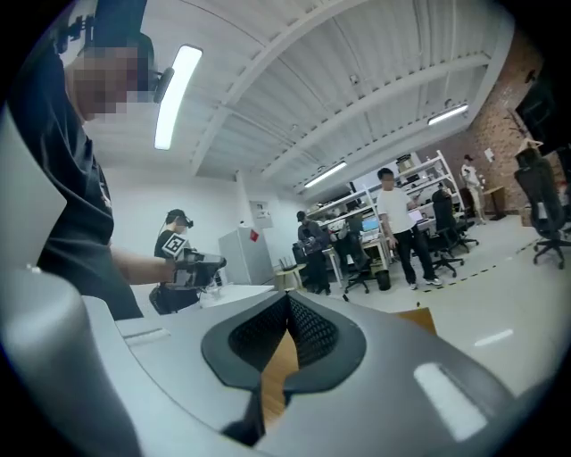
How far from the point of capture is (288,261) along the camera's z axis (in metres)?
2.836

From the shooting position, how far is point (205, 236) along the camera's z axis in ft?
6.432

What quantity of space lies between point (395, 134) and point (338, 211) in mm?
2532

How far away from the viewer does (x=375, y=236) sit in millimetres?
2127

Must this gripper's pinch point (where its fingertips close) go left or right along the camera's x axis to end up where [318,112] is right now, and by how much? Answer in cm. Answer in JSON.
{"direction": "right", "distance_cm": 47.5}

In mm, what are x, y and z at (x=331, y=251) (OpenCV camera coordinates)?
(811, 501, 2470)

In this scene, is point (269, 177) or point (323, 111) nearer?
point (323, 111)

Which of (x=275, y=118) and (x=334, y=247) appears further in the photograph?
(x=334, y=247)

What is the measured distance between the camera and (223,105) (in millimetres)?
1099

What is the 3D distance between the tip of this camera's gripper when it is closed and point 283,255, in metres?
2.793

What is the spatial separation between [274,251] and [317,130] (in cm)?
241.8

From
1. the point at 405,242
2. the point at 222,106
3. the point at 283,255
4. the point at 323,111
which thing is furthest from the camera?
the point at 283,255

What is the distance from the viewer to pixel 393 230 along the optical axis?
1.648 m

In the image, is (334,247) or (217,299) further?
(334,247)

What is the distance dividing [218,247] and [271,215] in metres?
1.316

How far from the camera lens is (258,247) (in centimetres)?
194.0

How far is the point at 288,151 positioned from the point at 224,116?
1.489m

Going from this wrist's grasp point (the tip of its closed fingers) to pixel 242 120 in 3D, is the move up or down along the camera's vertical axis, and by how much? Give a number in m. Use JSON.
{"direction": "up", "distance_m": 1.556}

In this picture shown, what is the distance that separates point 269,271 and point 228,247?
708mm

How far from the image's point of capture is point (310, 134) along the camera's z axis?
219.6cm

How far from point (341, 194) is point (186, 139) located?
4.949 meters

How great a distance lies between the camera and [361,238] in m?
2.066

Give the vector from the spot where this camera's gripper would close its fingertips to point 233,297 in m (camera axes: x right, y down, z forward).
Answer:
(-0.497, 0.611, 0.988)

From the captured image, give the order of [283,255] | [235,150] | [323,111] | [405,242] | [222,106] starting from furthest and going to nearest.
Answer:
[283,255], [235,150], [323,111], [405,242], [222,106]

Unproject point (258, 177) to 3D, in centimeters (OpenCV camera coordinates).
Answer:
(-70.8, -111.3, 301.1)

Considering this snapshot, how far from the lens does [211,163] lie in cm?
226.4

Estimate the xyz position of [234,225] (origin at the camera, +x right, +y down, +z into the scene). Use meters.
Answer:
(-1.016, 0.009, 2.416)
